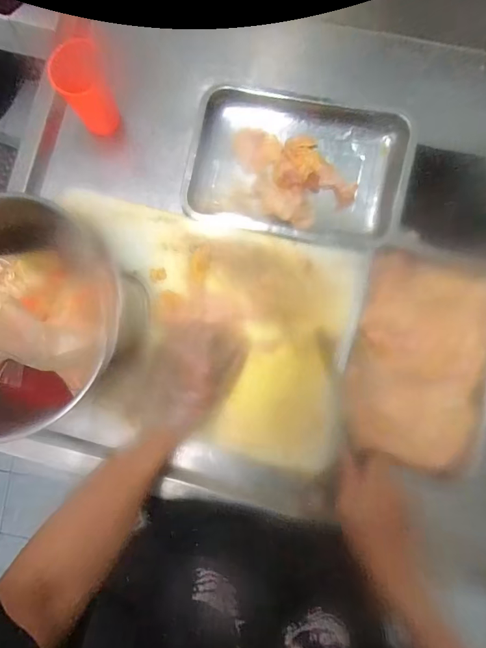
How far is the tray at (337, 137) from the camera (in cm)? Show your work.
Edges: (190, 149), (405, 187)
True size ≈ 31.1 cm
Size in pixels = √((405 − 190)² + (187 − 149)²) = 218 px
Focal length ≈ 410 px
Depth = focal length × true size ÷ size in pixels = 410 × 31.1 ÷ 218 = 58.5 cm
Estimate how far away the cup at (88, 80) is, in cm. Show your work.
Edges: (67, 39), (101, 137)
True size ≈ 14.2 cm
Size in pixels = √((101 − 67)² + (137 − 39)²) = 104 px
Depth = focal length × true size ÷ size in pixels = 410 × 14.2 ÷ 104 = 56.0 cm
